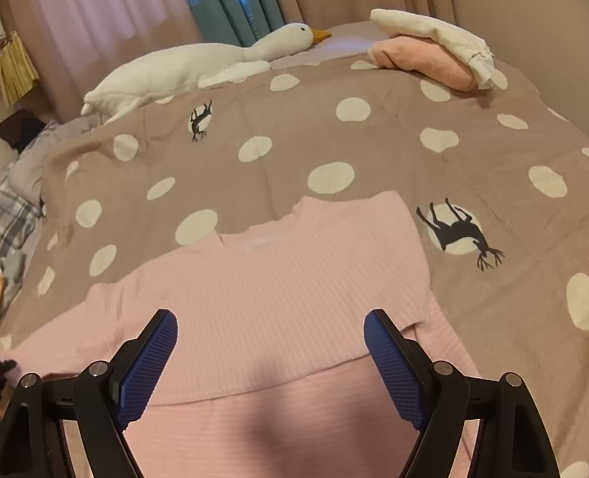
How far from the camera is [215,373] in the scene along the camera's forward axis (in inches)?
8.45

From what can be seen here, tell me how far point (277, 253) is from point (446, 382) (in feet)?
0.790

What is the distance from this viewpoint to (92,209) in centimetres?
49.4

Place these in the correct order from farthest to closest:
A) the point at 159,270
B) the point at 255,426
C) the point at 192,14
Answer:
1. the point at 192,14
2. the point at 159,270
3. the point at 255,426

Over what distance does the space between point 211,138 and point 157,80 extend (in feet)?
0.979

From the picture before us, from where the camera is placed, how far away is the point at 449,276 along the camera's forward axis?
225 millimetres

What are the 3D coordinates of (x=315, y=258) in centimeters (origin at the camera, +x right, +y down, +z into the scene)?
(2.1, 2.0, 27.8)

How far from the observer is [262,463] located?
0.499 ft

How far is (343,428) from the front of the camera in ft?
0.531

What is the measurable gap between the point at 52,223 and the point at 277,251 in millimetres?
700

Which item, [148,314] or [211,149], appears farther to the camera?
[211,149]

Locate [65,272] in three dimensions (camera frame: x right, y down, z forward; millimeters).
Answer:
(-447, 66, 398)

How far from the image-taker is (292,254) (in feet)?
0.953

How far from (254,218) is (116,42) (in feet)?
4.681

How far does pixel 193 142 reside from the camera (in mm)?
542

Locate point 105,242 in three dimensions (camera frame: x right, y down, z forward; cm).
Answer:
(-35.1, 0.6, 42.5)

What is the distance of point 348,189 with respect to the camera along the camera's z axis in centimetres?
34.7

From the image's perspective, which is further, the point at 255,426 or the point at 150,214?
the point at 150,214

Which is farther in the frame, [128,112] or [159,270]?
[128,112]

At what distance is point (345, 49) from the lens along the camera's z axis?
2.313 ft

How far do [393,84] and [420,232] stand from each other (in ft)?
1.231

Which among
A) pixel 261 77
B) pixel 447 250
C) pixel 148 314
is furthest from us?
pixel 261 77

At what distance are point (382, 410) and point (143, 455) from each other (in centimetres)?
20.9
